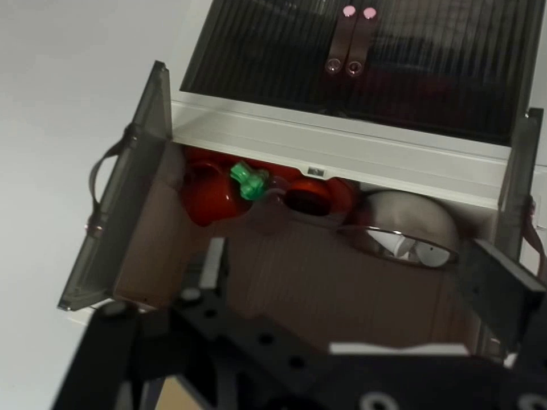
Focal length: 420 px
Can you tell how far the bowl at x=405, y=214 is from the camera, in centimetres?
53.8 centimetres
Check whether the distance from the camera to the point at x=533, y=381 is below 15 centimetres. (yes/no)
yes
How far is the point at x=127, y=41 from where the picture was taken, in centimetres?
91.4 centimetres
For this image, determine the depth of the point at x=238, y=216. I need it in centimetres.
64.1 centimetres
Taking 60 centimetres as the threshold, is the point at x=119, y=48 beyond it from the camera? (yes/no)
yes
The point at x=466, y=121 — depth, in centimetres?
46.0 centimetres
